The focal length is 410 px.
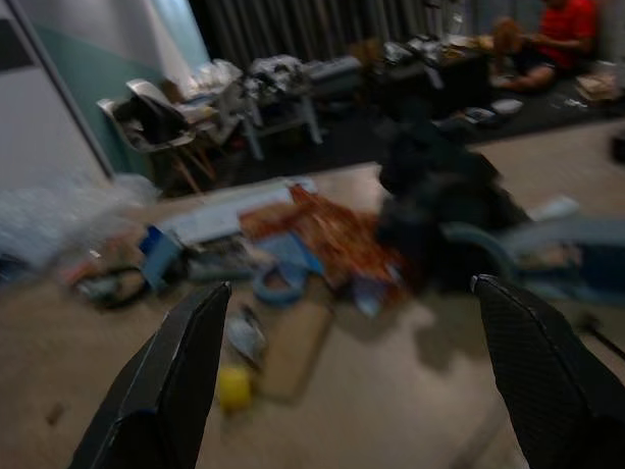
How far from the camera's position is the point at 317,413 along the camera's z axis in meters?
0.24

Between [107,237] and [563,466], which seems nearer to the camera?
[563,466]

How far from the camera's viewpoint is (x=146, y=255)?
0.47 m

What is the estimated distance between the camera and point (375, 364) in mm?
258

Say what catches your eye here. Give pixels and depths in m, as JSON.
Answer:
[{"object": "flat brown card", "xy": [287, 348], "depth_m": 0.289}]

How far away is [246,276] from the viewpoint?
1.270 feet

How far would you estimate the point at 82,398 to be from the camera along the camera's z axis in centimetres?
31.7

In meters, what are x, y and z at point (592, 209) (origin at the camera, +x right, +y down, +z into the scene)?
(0.218, -0.019, 0.320)

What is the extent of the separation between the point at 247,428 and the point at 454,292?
16.3cm

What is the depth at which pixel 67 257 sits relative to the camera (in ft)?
1.79

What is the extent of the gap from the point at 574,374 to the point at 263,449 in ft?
0.66

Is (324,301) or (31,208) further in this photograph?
(31,208)

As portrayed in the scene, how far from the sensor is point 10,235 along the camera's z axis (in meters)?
0.55

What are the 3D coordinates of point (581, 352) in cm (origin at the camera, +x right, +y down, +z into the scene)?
(4.8, 2.1, 7.3)

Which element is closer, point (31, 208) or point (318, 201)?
point (318, 201)

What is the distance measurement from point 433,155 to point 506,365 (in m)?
0.32

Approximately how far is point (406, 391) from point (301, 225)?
0.493ft

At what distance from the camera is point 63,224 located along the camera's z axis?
575 millimetres
